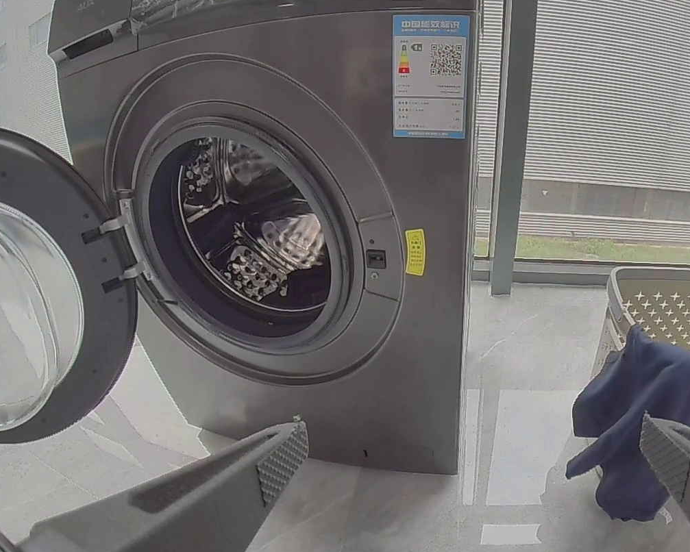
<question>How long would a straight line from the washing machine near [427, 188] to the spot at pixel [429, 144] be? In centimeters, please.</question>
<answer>4.4 centimeters</answer>
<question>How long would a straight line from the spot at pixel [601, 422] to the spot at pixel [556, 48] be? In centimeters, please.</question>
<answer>98.2 centimeters</answer>
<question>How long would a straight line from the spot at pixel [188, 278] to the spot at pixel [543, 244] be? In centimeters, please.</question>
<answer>106.2 centimeters</answer>
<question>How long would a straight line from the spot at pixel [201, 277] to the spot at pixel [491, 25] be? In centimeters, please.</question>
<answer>89.7 centimeters</answer>
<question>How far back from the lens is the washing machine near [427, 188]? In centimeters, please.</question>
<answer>33.1 centimeters</answer>
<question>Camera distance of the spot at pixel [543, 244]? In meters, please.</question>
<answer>1.087 meters</answer>
